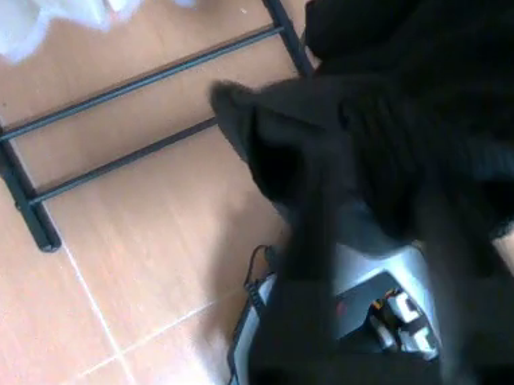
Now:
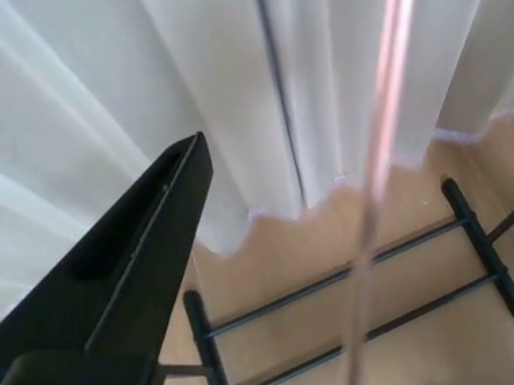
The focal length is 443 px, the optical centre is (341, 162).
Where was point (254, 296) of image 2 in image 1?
[55, 100]
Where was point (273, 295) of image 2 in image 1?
[77, 99]
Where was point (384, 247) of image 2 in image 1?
[199, 52]
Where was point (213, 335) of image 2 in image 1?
[7, 139]
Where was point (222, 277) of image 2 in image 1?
[13, 81]
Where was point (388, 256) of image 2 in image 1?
[202, 60]
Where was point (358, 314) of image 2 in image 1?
[171, 116]
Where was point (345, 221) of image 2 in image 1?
[156, 25]
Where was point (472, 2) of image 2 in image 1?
out of view
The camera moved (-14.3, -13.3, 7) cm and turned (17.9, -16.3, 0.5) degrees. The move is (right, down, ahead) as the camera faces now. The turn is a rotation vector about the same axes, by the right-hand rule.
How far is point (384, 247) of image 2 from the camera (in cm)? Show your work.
Same point in image 1: (199, 52)
Lens distortion: small
Without the rotation = (199, 52) rotated by (-17.9, 16.3, -0.5) degrees = (332, 196)
Shift in x = 332 - 384 = -52 px
Pixels from centre = 332 - 341 = -9 px
Depth = (focal length * move right - pixels from centre * move ahead) / shift = (443 * (-14.3) - (-9) * 7) / (-52) = (-6334.9 - (-63)) / (-52) = -6271.9 / (-52) = 120.6 cm
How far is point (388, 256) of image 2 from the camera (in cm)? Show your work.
Same point in image 1: (202, 60)
Lens distortion: small
Without the rotation = (202, 60) rotated by (-17.9, 16.3, -0.5) degrees = (334, 203)
Shift in x = 334 - 388 = -54 px
Pixels from centre = 334 - 341 = -7 px
Depth = (focal length * move right - pixels from centre * move ahead) / shift = (443 * (-14.3) - (-7) * 7) / (-54) = (-6334.9 - (-49)) / (-54) = -6285.9 / (-54) = 116.4 cm
